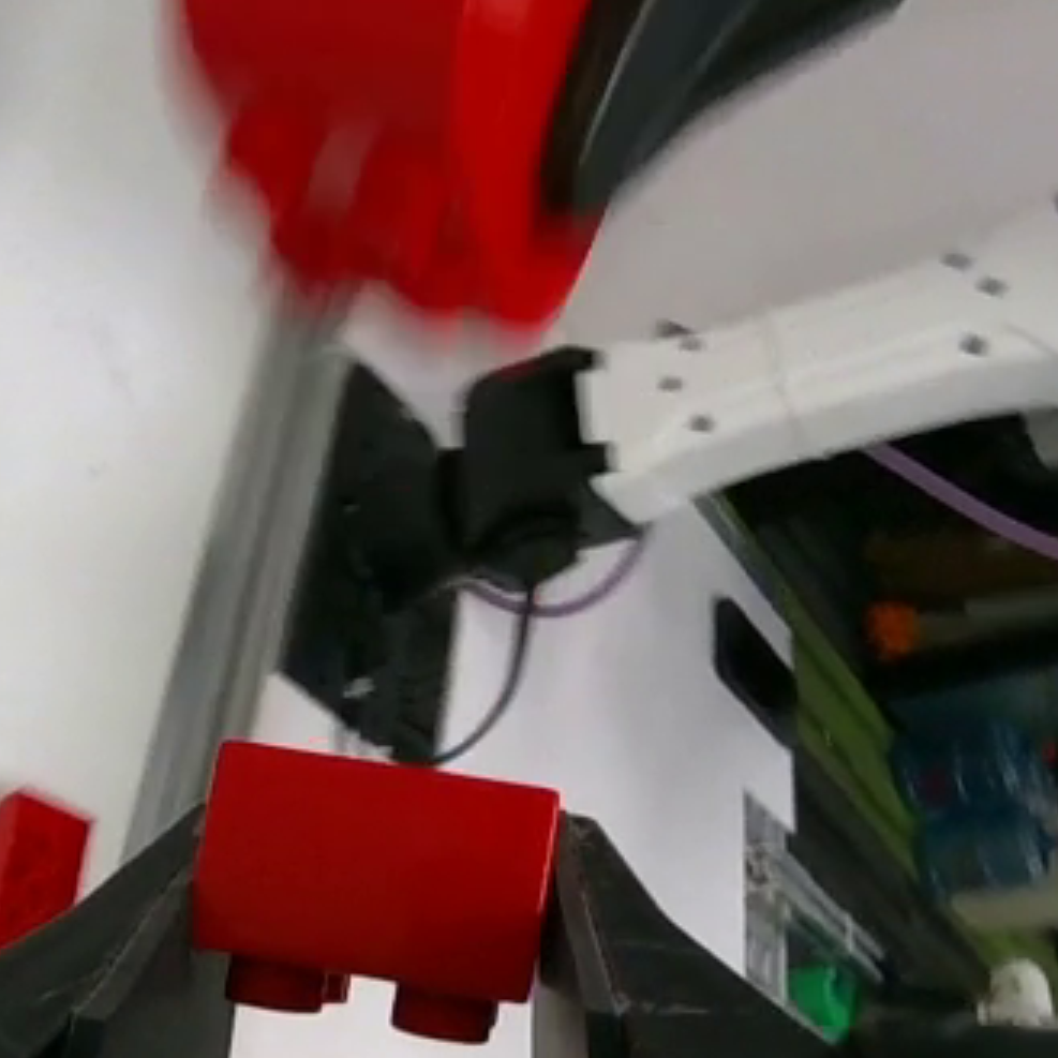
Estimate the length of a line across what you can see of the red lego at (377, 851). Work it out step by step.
Actual size ≈ 1.9 cm
Endpoints: (358, 975), (392, 763)
Apparent size = √((392 - 358)² + (975 - 763)²) = 215 px
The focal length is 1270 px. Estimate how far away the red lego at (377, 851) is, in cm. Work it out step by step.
Depth = focal length × actual size / apparent size = 1270 × 1.9 / 215 = 11.2 cm
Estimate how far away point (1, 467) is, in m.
0.462
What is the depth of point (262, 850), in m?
0.113
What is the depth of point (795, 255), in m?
0.787
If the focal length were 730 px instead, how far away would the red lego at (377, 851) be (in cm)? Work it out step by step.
Depth = focal length × actual size / apparent size = 730 × 1.9 / 215 = 6.5 cm
